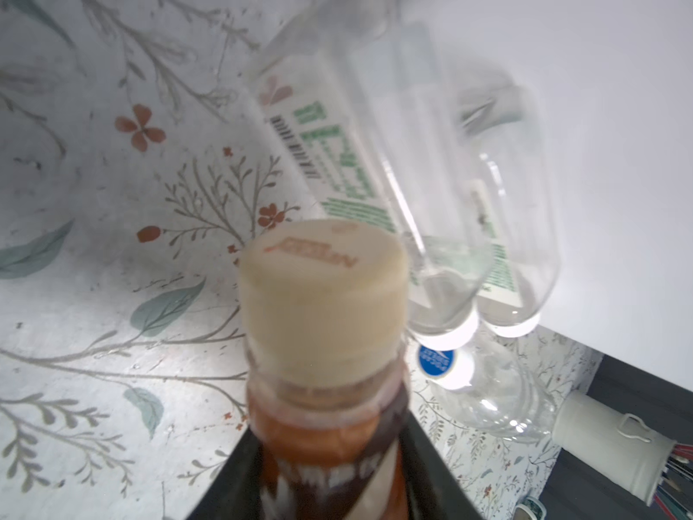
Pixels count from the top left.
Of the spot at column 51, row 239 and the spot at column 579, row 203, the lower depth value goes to the spot at column 51, row 239.
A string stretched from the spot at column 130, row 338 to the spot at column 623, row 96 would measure 21.3 cm.
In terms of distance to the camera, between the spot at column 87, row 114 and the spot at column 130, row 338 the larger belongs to the spot at column 130, row 338.
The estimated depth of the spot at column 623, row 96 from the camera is 11.7 cm.
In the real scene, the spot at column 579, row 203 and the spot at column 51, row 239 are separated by 22.8 cm, point to point.
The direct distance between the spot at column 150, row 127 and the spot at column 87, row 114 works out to 1.8 cm.
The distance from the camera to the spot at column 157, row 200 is 10.9 cm.
